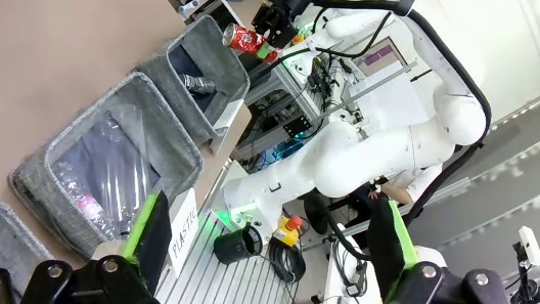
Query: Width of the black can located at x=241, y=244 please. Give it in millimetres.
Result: 72 millimetres wide.
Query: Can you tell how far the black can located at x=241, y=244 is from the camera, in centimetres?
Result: Roughly 89.3 centimetres.
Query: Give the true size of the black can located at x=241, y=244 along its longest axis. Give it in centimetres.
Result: Roughly 12.4 centimetres at its longest.
